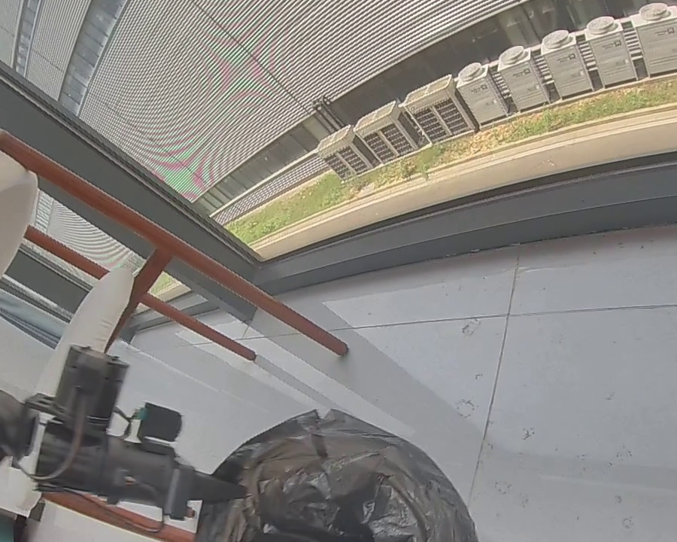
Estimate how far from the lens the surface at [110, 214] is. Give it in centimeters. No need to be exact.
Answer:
About 51 centimeters.
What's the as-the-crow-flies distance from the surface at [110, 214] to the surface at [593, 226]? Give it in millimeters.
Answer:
About 686 millimeters.
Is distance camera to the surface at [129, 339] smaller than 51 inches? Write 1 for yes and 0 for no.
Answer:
0
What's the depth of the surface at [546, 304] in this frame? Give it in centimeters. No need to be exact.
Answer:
About 52 centimeters.
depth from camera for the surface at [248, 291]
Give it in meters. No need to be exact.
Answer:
About 0.62 meters.
